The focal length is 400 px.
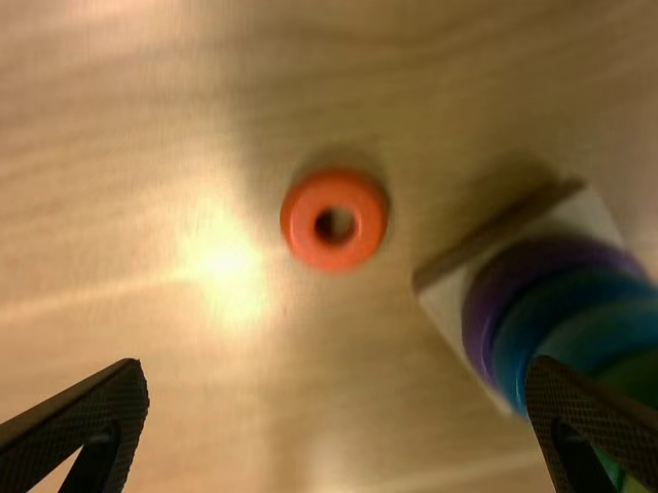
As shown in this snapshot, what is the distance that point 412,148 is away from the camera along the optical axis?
0.549ft

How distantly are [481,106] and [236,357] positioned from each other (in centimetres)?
16.1

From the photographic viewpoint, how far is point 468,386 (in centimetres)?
21.5

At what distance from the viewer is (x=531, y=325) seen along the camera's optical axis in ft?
0.45

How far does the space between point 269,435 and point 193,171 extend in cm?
14.9

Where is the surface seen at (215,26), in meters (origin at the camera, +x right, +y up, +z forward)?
(-0.043, 0.081, 0.147)

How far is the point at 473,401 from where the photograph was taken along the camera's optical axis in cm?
21.9

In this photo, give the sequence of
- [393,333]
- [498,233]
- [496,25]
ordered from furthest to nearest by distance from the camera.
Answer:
[393,333] > [498,233] > [496,25]

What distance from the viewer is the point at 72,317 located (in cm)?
18.9

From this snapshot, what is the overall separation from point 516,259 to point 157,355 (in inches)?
6.75

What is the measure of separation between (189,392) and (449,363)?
0.14 meters

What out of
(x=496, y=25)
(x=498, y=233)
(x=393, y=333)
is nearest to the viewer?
(x=496, y=25)

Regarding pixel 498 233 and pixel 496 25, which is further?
pixel 498 233

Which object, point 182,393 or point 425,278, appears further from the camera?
point 182,393

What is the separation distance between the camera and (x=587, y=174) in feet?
0.57

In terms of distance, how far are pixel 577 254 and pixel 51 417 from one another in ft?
0.52

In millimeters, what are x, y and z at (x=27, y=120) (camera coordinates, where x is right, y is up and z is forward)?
(-120, 49, 156)

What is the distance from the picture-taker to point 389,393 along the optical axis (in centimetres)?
21.4

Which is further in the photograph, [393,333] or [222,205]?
[393,333]

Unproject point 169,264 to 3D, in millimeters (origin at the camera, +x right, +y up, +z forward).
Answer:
(-74, -9, 181)

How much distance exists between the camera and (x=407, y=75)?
0.515 feet

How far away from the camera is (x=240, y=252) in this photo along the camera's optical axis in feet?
0.59

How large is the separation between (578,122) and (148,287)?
20.1cm
